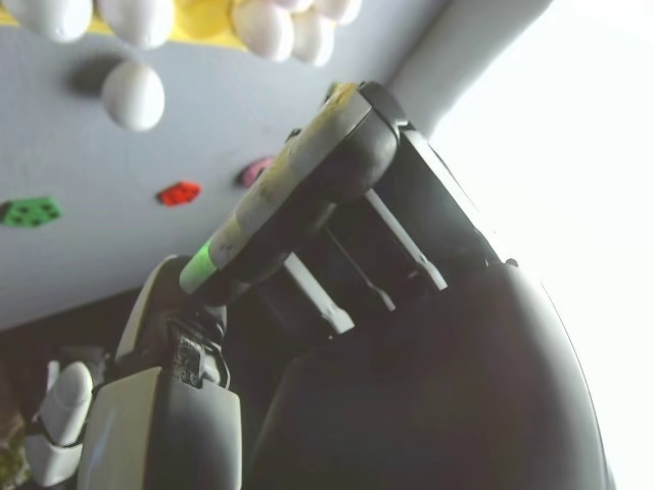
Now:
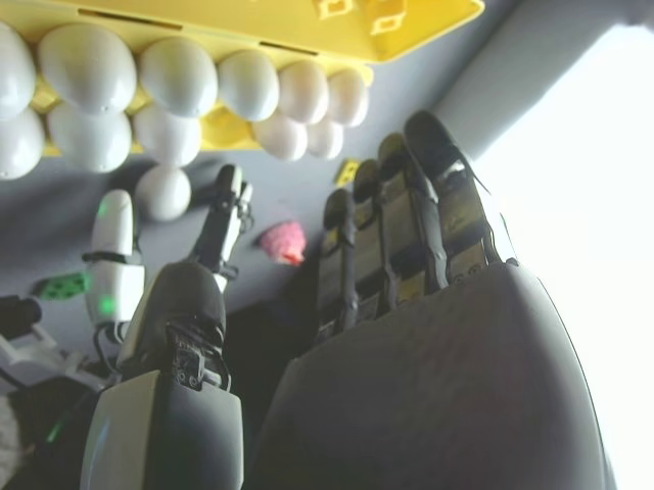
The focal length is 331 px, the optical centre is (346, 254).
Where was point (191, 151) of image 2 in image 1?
[162, 29]
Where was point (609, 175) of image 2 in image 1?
[607, 101]
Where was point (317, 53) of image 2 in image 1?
out of view
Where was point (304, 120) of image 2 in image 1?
[289, 6]
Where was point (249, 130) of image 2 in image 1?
[229, 19]
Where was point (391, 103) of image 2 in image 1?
[385, 17]
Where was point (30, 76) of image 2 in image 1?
out of view
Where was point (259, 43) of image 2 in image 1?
out of view
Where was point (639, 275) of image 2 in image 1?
[628, 208]
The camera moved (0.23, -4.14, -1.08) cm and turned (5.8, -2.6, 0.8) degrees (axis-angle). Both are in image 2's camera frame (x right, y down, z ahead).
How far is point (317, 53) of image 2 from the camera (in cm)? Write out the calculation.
Match in image 1: out of view, so can't triangulate
Depth by eye ≈ 22.6 cm
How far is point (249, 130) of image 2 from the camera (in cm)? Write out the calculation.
Match in image 1: (229, 19)
Lens distortion: small
Without the rotation = (229, 19) rotated by (-5.8, 2.6, -0.8) degrees = (249, 70)
Disparity in y = 70 - 130 = -60 px
Pixels from centre = 70 - 254 = -184 px
Depth = (focal length * move down - pixels from centre * move ahead) / disparity = (331 * (-4.14) - (-184) * (-1.08)) / (-60) = (-1370.34 - 198.72) / (-60) = -1569.06 / (-60) = 26.2 cm
